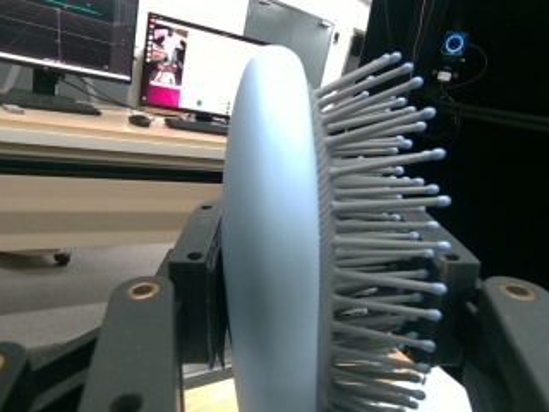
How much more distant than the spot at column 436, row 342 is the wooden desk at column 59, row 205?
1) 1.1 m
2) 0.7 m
1) 1.1 m
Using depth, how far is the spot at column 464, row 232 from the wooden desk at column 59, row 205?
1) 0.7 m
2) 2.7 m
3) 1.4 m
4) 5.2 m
3) 1.4 m
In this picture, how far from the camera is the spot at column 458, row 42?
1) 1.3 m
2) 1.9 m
1) 1.3 m
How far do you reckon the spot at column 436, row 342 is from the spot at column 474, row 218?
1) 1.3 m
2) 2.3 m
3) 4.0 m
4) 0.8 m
1) 1.3 m
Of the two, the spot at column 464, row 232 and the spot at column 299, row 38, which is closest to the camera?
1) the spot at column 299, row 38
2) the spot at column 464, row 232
2) the spot at column 464, row 232
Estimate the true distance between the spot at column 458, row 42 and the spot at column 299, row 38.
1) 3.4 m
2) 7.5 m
1) 3.4 m
